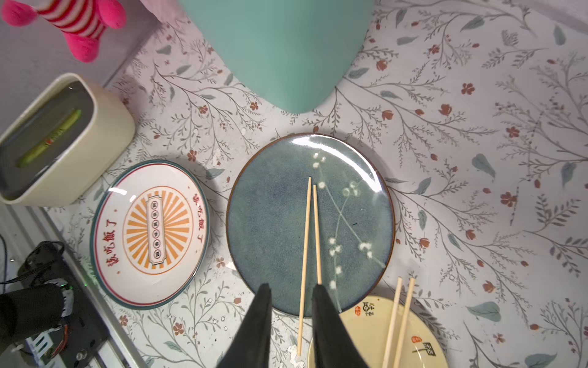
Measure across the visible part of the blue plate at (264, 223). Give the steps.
Real span ≈ 21.4 cm
Edge pixels: (226, 232), (393, 214)
Span in the image = √((393 − 226)² + (232 − 214)²) = 168 px
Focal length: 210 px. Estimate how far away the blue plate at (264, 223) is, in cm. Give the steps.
Distance = focal length × real span / span in the image = 210 × 21.4 / 168 = 26.8 cm
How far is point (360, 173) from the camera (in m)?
0.266
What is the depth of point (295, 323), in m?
0.266
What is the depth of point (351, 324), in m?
0.250
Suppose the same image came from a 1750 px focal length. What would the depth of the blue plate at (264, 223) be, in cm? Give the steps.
Distance = focal length × real span / span in the image = 1750 × 21.4 / 168 = 222.9 cm
